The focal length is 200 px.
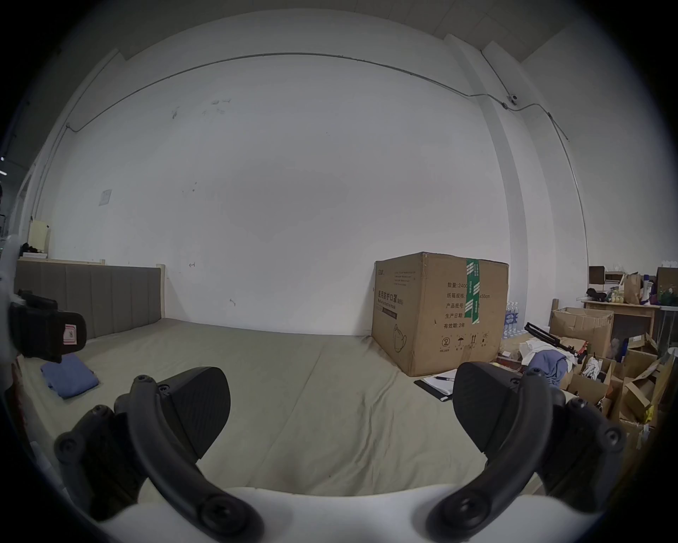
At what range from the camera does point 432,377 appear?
25.93 inches

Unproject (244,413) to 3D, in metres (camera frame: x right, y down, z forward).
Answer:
(-0.244, 0.367, 0.401)

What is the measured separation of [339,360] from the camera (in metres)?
0.840

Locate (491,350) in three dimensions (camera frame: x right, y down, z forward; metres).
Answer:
(0.741, 0.382, 0.746)

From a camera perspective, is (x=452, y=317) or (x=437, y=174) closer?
(x=452, y=317)

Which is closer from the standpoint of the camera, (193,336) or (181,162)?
(193,336)

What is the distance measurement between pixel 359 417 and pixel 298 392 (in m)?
0.212

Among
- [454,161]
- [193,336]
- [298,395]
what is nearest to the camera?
[298,395]

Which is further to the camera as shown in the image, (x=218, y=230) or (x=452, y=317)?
(x=218, y=230)

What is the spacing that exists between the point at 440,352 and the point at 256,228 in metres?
1.234

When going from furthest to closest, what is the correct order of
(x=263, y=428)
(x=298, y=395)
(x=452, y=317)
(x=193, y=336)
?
(x=193, y=336) → (x=452, y=317) → (x=298, y=395) → (x=263, y=428)

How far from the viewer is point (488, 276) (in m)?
0.748

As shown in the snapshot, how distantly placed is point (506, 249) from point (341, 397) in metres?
2.018

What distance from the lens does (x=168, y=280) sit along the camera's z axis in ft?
3.647

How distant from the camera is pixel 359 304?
130.4 cm

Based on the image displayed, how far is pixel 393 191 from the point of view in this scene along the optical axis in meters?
1.349

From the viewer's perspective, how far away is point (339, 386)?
61.1cm

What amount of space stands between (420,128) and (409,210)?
0.857 meters

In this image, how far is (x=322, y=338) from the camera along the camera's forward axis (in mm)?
1145

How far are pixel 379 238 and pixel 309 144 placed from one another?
860 millimetres

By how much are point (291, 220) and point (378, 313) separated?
2.629 ft

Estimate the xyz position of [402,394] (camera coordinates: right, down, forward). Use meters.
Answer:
(0.210, 0.402, 0.559)

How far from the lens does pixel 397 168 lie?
135.8cm
